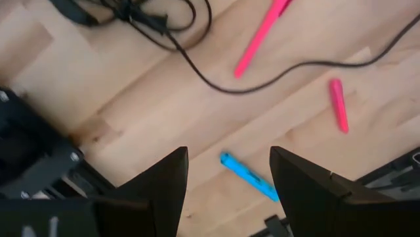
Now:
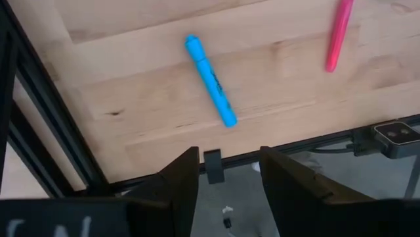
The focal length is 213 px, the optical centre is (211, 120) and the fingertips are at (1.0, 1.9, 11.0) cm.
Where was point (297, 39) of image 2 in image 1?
[305, 122]
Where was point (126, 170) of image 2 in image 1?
out of view
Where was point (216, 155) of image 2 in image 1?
[274, 219]
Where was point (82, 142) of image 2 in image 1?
out of view
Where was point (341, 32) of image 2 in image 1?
[341, 102]
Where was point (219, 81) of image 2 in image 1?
[256, 176]
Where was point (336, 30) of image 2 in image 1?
[336, 103]
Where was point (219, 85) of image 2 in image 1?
[257, 178]
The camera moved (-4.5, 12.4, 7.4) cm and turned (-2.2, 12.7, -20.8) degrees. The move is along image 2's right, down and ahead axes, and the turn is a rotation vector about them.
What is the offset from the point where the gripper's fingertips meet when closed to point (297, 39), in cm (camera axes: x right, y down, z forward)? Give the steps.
Match in image 1: (305, 122)
Lens distortion: small
Without the rotation = (305, 122) rotated by (2.2, -12.7, 20.8) degrees = (249, 137)
Parallax in y = 137 - 39 = 98 px
Pixels from centre = 137 - 120 = 17 px
Depth = (focal length × move down - pixels from centre × move ahead) / parallax = (213 × 12.4 - 17 × 7.4) / 98 = (2641.2 - 125.8) / 98 = 2515.4 / 98 = 25.7 cm
Right of the camera = (x - centre x) × depth / focal length = (297 - 211) × 25.7 / 213 = 10.4 cm
Down from the camera = (y - centre y) × depth / focal length = (39 - 120) × 25.7 / 213 = -9.8 cm
Offset = (right, down, depth) - fingertips = (10.4, -9.8, 25.7) - (1.0, 1.9, 11.0) = (9.4, -11.7, 14.7) cm
Would the fingertips close on that exact spot? no
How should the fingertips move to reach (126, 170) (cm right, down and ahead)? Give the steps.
Match in image 1: out of view, so can't triangulate
Depth ≈ 32.0 cm
Right of the camera = (x - centre x) × depth / focal length = (126 - 211) × 32.0 / 213 = -12.8 cm
Down from the camera = (y - centre y) × depth / focal length = (170 - 120) × 32.0 / 213 = 7.5 cm
Offset = (right, down, depth) - fingertips = (-12.8, 7.5, 32.0) - (1.0, 1.9, 11.0) = (-13.8, 5.6, 21.0) cm
Would the fingertips close on that exact spot? no
